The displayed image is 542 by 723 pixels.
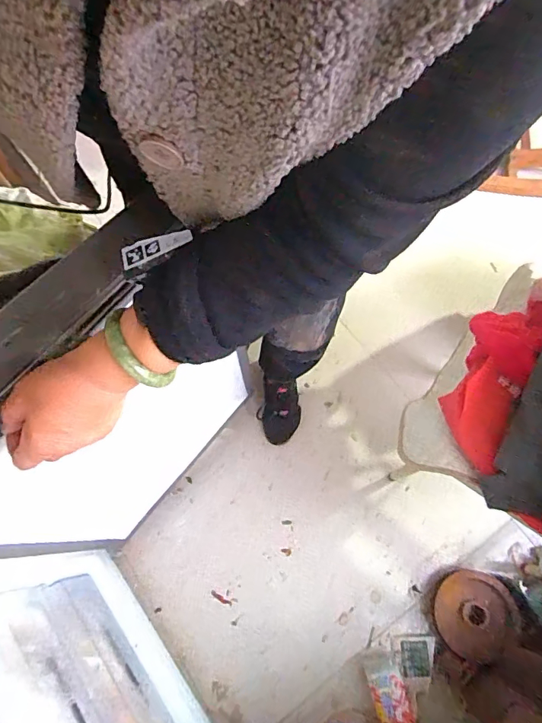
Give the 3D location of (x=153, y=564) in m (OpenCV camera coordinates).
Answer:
(-0.265, 0.457, 0.992)

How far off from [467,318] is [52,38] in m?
1.25

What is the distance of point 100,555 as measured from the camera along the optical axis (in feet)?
3.10

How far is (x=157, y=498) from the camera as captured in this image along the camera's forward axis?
0.94 metres

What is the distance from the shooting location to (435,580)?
97.4 cm

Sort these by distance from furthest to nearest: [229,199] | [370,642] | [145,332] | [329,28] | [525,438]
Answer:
[370,642], [525,438], [145,332], [229,199], [329,28]

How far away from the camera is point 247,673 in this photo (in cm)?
92.0

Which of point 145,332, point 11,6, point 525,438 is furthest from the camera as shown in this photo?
point 525,438

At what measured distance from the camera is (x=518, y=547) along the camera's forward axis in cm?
99.0

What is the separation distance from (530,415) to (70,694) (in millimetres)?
751

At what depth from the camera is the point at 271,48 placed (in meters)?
0.17

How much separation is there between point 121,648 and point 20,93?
0.91m

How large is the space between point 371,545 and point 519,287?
0.64m

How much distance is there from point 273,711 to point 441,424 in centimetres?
68.9

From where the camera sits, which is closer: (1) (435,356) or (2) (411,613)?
(2) (411,613)

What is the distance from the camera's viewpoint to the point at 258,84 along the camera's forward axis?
7.26 inches

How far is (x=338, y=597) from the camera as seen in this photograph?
972 millimetres

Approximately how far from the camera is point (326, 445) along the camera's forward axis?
3.556 feet

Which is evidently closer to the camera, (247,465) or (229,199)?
(229,199)

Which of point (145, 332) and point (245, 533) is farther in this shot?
point (245, 533)

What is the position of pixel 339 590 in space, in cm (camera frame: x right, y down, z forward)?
(15.3, 50.8, 97.7)

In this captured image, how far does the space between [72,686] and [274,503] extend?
519 mm

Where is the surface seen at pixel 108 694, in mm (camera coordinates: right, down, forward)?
(-257, 527, 697)
